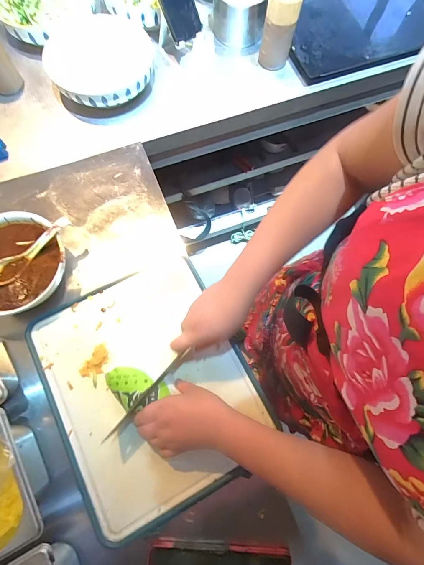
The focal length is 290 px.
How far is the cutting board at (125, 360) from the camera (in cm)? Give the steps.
Opposite edges: (88, 292), (200, 500)
Physical size ≈ 38.2 cm
Apparent size = √((200 - 88)² + (500 - 292)²) = 236 px
Distance from the camera = focal length · physical size / apparent size = 290 · 38.2 / 236 = 46.9 cm
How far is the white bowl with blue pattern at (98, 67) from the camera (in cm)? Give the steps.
Opposite edges: (41, 60), (153, 60)
Physical size ≈ 24.7 cm
Apparent size = 153 - 41 = 112 px
Distance from the camera = focal length · physical size / apparent size = 290 · 24.7 / 112 = 64.0 cm
